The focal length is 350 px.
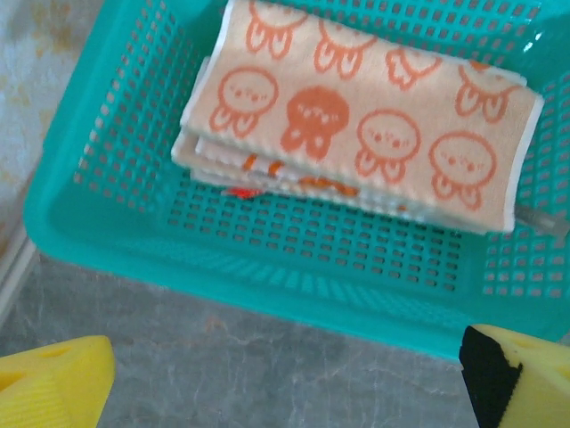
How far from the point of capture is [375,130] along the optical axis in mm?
274

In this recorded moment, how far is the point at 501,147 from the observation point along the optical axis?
0.874ft

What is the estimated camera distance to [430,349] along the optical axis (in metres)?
0.18

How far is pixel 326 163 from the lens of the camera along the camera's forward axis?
10.41 inches

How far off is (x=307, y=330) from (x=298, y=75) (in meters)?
0.21

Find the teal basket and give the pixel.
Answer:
(267, 276)

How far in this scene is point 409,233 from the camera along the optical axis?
0.30 m

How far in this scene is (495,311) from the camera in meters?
0.26

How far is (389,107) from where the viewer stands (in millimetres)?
277

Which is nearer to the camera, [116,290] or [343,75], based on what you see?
[343,75]

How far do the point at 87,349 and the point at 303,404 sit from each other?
231 millimetres

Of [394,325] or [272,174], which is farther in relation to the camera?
[272,174]

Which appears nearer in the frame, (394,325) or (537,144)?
(394,325)

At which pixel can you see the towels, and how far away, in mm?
[356,125], 274 mm

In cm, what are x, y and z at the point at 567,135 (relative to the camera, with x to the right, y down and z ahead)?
(19.7, -5.4, 23.8)

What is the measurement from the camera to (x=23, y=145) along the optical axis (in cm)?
33.9

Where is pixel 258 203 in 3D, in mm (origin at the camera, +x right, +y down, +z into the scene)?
(-19, -10, 311)

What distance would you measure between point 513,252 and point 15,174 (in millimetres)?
446

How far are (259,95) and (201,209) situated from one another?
0.359ft
